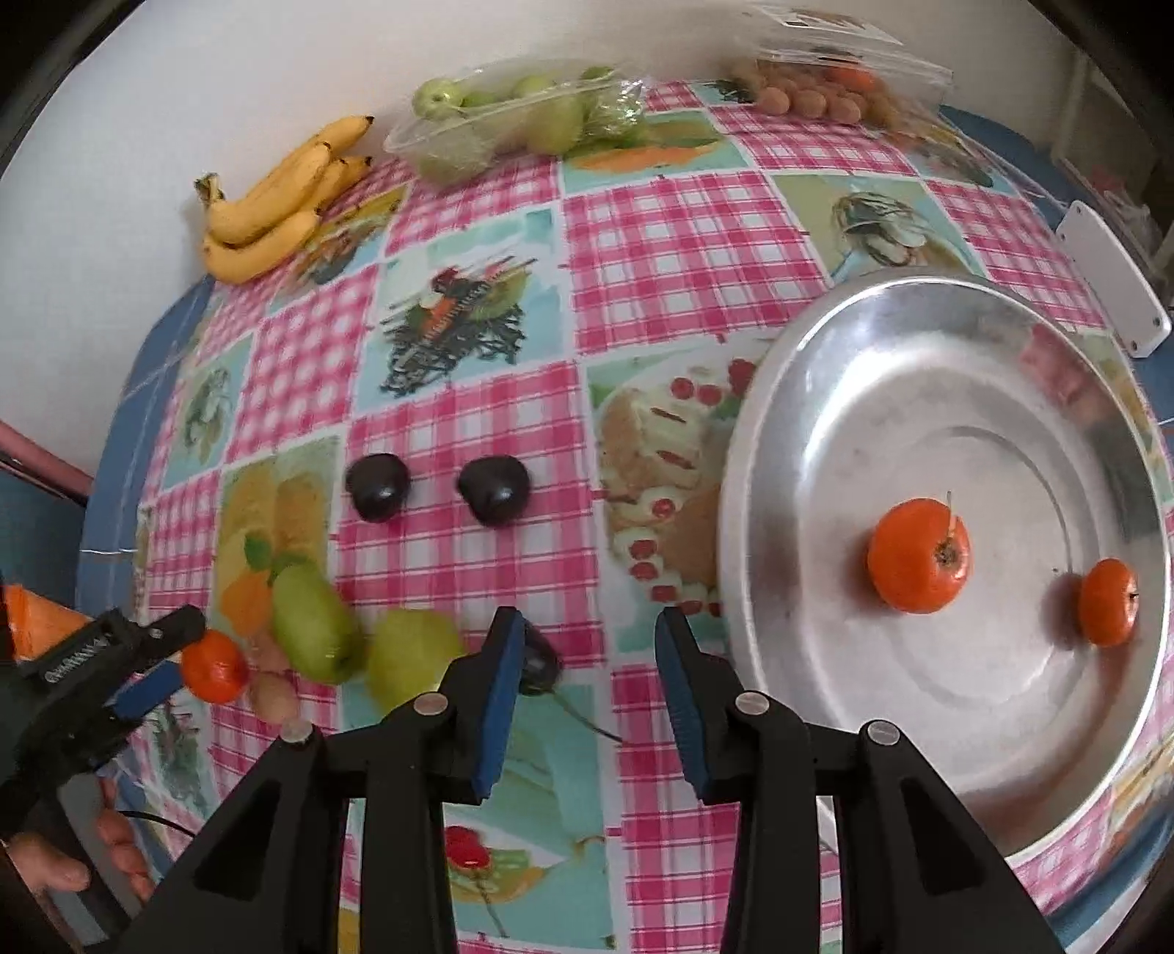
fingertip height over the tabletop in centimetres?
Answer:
Roughly 2.1cm
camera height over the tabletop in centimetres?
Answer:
Roughly 15.3cm
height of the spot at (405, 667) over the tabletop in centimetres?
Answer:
Roughly 2.9cm
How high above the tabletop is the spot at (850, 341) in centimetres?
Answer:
Roughly 1.9cm
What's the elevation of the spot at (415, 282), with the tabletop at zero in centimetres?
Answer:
Roughly 0.0cm
